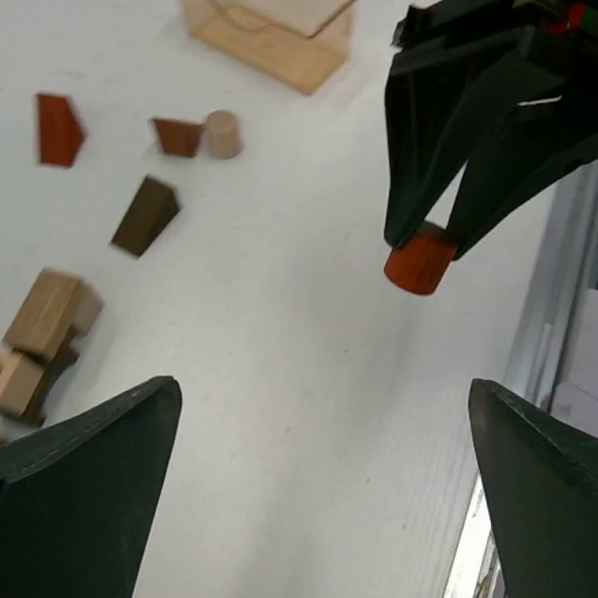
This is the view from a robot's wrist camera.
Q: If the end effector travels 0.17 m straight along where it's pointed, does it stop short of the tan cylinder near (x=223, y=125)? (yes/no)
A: Yes.
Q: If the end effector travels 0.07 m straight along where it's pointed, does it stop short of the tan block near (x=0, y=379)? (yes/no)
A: Yes.
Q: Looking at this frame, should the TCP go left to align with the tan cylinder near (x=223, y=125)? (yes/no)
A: Yes.
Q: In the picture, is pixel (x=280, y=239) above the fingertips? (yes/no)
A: Yes.
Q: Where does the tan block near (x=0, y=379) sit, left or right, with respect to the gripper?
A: Left.
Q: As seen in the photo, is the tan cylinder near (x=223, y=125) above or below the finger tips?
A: Above.
